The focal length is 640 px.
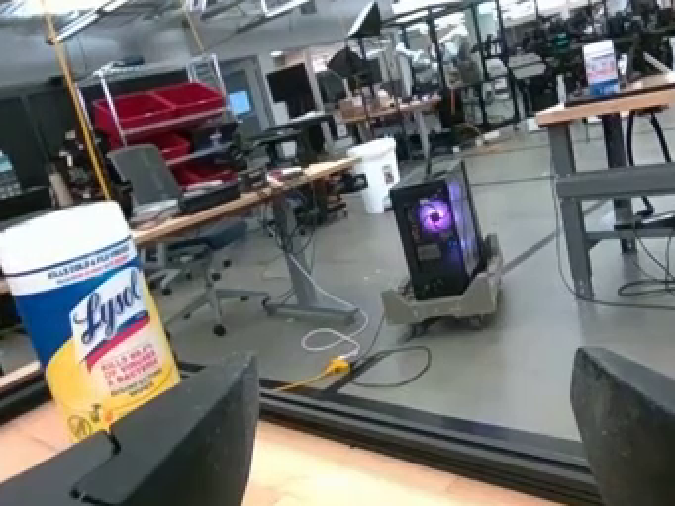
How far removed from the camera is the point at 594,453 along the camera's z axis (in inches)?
3.81

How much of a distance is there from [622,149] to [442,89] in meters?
2.516

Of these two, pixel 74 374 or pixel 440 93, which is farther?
pixel 440 93

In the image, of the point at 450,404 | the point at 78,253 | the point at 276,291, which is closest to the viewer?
the point at 78,253

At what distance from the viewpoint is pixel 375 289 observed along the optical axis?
3285 mm

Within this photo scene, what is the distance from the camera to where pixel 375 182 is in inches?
158.95

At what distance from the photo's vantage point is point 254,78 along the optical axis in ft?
16.158

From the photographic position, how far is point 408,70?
4782 mm

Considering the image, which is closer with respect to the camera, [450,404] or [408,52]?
[450,404]

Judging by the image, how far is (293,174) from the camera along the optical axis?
2.874m

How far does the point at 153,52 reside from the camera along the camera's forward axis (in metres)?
4.845

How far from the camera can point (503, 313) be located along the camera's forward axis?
2664mm

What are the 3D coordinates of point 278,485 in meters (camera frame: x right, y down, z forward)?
(-0.042, 0.164, 0.453)

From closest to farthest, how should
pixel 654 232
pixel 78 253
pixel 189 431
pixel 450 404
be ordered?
pixel 189 431
pixel 78 253
pixel 450 404
pixel 654 232

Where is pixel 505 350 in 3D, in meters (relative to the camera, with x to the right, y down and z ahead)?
(0.613, 0.357, 2.331)

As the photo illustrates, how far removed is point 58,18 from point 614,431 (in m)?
5.277

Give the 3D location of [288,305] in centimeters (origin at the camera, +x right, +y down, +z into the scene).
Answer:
(-24.6, 26.4, 324.8)

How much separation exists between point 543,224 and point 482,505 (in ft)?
11.402

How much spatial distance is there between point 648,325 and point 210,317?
7.386 ft

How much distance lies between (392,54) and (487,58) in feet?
2.337

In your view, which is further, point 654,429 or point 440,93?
point 440,93

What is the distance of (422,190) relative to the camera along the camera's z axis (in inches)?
98.61

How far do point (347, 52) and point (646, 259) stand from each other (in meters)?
2.658
